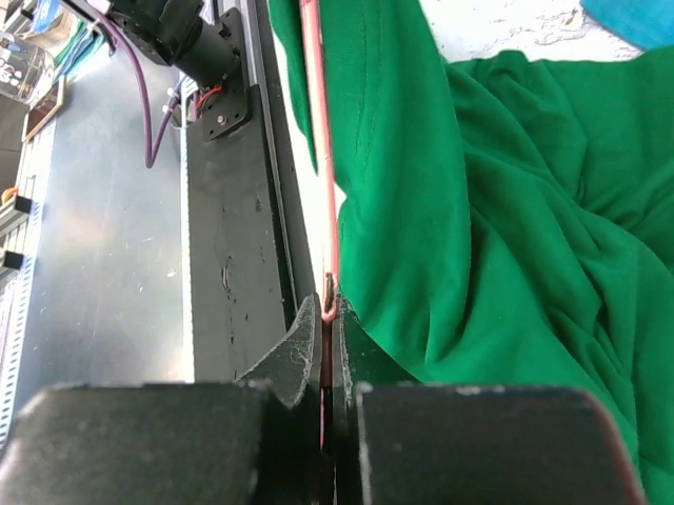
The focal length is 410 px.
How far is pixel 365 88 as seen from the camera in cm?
18.6

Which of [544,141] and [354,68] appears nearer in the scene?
[354,68]

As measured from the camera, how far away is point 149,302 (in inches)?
18.43

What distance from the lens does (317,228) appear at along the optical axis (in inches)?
14.84

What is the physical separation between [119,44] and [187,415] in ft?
2.856

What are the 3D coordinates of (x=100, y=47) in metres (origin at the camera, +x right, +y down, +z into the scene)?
(-0.441, -0.387, 0.765)

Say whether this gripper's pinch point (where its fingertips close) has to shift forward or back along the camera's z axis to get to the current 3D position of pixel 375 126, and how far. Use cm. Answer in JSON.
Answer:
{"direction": "forward", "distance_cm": 4.4}

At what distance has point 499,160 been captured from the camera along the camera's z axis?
26.4cm

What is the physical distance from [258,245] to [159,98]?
0.339m

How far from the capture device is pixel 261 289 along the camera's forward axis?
38.8 centimetres

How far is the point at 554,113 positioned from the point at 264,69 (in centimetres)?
34.1

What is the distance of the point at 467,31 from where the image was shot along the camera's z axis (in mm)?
353

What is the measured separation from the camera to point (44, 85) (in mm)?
835

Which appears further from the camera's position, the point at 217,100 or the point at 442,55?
the point at 217,100

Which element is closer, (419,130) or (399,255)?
(419,130)

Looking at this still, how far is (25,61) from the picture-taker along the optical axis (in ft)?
2.686

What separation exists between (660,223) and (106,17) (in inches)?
19.47

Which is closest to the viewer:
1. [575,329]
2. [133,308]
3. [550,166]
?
[575,329]

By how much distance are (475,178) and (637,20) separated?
164 millimetres

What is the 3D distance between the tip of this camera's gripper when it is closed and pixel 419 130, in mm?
108

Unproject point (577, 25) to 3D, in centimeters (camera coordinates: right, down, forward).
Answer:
(18.0, -17.0, 30.3)

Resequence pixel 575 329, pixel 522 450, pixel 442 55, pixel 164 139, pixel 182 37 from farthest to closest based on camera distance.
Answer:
pixel 164 139 → pixel 182 37 → pixel 442 55 → pixel 575 329 → pixel 522 450

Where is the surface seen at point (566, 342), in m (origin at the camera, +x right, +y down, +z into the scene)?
(0.117, 0.045, 0.208)

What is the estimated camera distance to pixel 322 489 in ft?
0.263

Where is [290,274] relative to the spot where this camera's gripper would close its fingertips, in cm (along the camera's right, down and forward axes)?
(-4.0, -0.2, 23.4)

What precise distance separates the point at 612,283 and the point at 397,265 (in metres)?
0.107

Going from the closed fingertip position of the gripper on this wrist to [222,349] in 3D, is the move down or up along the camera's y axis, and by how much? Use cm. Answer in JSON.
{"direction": "down", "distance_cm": 7.1}
